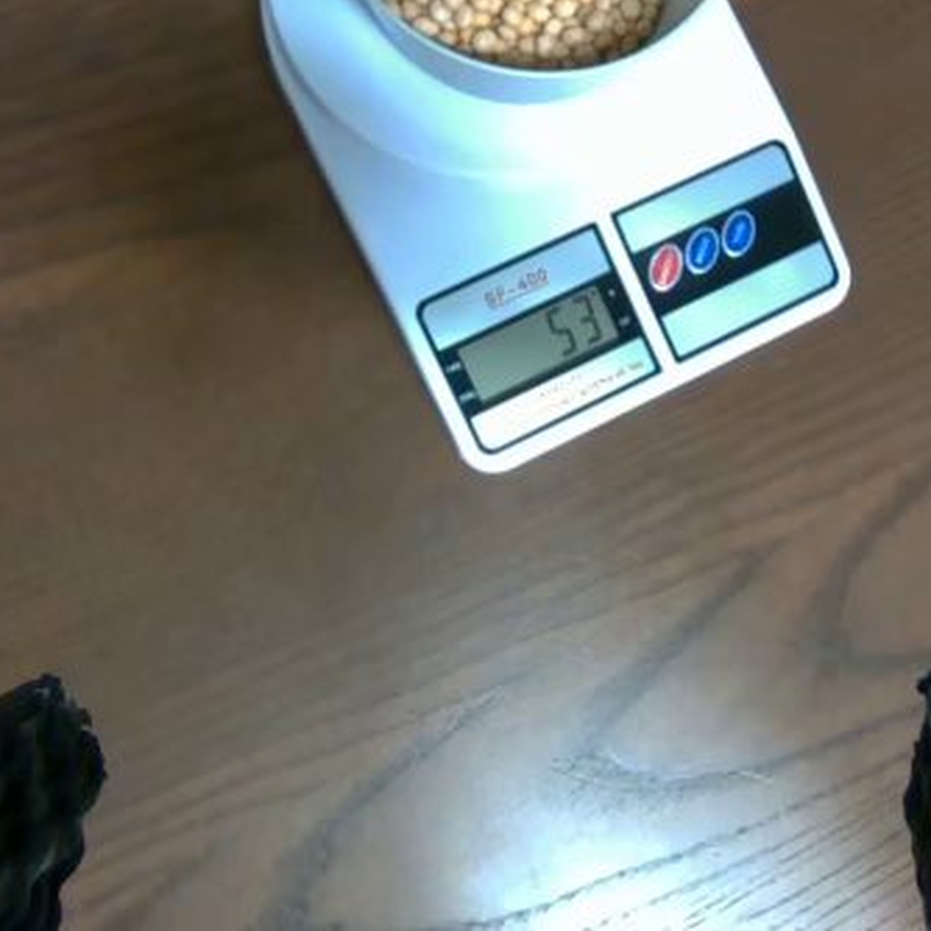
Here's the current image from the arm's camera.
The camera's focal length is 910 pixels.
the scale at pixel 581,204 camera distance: 11.9 inches.
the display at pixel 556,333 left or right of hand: Right.
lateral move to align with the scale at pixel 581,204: Right by 0.9 inches.
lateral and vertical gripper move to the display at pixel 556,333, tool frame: Right by 0.6 inches; down by 1.3 inches.
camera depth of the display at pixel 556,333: 11.9 inches.
